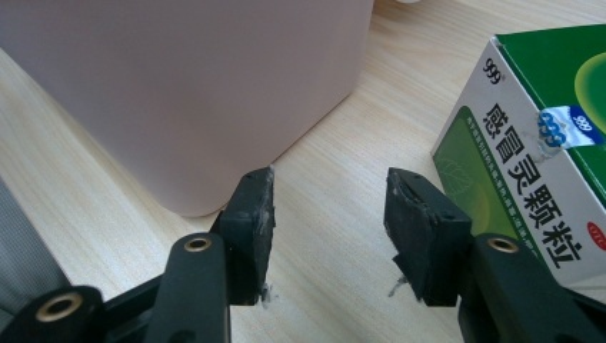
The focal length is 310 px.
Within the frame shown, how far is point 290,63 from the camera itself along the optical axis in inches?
5.34

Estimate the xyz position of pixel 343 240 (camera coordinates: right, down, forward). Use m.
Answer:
(0.020, 0.035, 0.154)

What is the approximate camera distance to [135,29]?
8.0 centimetres

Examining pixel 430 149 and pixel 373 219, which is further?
pixel 430 149

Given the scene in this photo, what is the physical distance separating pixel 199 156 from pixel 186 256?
0.228 ft

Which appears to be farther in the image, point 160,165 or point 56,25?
point 160,165

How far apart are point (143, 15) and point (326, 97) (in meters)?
0.115

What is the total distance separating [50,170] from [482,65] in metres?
0.233

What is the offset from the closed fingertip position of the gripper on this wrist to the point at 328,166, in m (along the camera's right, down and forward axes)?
(0.006, -0.009, 0.065)

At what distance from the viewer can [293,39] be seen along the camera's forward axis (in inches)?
5.01

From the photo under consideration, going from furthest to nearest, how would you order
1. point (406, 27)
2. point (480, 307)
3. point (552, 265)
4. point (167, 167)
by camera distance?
1. point (406, 27)
2. point (167, 167)
3. point (552, 265)
4. point (480, 307)

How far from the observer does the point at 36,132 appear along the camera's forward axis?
0.654ft

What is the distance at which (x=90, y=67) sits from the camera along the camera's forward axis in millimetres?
79

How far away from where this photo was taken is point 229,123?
0.414 ft

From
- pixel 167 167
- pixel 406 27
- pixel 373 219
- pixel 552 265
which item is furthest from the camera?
pixel 406 27

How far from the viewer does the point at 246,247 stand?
7.3cm

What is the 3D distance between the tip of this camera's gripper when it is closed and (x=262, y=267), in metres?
0.042

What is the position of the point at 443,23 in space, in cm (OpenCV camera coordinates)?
(11.2, -11.7, 24.5)

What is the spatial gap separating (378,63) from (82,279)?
21.9cm

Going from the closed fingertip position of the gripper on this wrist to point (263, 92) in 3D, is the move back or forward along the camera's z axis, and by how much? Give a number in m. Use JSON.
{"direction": "forward", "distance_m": 0.021}

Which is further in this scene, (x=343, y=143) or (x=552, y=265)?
(x=343, y=143)

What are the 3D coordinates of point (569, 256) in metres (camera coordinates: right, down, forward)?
(0.080, 0.026, 0.093)

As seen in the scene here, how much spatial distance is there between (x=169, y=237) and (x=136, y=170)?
0.050m

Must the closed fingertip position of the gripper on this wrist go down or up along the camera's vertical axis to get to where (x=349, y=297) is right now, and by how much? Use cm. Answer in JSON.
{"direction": "down", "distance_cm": 5.1}

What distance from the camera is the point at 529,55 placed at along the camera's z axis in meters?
0.110

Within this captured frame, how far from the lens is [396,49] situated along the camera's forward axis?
0.230 m
